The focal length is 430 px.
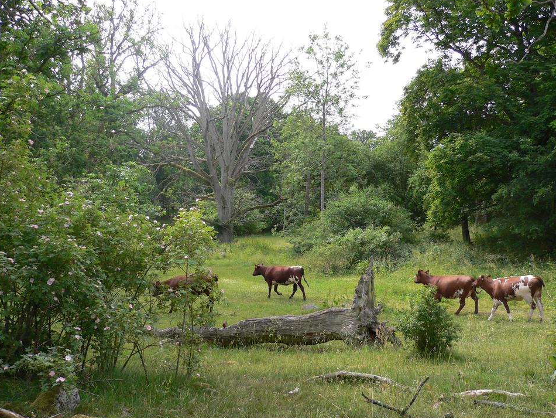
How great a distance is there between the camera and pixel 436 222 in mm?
23846

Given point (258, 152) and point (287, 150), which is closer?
point (287, 150)

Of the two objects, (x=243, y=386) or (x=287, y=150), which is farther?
(x=287, y=150)

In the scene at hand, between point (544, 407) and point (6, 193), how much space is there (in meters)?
6.40

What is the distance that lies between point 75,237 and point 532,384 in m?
5.93

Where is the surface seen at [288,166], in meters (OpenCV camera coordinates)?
(0.96, -4.03, 40.06)

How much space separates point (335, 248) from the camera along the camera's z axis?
22670 millimetres

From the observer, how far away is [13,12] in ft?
38.3

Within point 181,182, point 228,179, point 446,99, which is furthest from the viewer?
point 181,182

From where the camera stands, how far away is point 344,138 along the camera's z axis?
34.3 metres

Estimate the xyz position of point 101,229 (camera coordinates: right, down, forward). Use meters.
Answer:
(-2.29, 0.27, 5.51)

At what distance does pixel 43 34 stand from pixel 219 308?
9.63m

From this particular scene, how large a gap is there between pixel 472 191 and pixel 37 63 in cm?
1952

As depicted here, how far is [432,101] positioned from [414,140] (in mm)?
3815

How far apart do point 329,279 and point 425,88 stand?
472 inches

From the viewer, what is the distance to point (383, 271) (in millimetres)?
20077

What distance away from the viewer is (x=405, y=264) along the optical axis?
21.1 metres

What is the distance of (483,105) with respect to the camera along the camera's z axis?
21273 millimetres

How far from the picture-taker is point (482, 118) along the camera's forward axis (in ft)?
73.7

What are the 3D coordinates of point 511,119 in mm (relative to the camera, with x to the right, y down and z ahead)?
(11923, -4539, 21755)

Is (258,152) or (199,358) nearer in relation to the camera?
(199,358)

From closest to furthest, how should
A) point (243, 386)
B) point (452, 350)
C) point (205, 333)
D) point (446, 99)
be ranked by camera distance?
point (243, 386), point (452, 350), point (205, 333), point (446, 99)

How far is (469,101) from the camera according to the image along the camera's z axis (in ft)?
68.0
